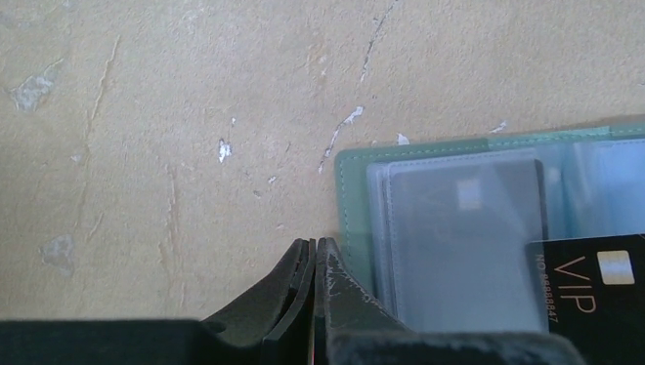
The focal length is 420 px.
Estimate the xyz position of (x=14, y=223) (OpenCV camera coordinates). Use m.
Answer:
(-0.132, 0.018, 0.184)

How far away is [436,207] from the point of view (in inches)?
6.25

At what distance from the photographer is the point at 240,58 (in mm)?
168

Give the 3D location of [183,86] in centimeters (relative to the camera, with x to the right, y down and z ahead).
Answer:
(-5.6, -3.9, 17.2)

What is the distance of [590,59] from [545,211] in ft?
0.195

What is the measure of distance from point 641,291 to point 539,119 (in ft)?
0.219

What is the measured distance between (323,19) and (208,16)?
47 mm

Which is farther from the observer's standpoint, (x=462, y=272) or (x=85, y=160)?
(x=85, y=160)

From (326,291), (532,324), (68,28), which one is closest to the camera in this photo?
(326,291)

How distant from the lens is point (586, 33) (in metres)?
0.151

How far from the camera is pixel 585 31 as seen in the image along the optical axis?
0.151 metres

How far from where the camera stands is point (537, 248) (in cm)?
14.9

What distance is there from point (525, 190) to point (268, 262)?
10.3 cm

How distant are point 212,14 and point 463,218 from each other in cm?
12.7

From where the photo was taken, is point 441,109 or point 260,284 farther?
point 441,109

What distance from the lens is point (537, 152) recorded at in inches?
6.02

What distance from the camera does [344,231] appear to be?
166mm

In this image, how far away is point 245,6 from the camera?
0.549 ft

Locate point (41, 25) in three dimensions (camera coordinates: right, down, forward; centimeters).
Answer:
(-11.8, -6.6, 17.9)

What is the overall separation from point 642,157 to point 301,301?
13.7 cm

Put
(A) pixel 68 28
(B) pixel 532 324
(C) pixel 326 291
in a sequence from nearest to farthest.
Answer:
(C) pixel 326 291 → (B) pixel 532 324 → (A) pixel 68 28

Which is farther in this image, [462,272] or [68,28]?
[68,28]

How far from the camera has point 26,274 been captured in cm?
18.4
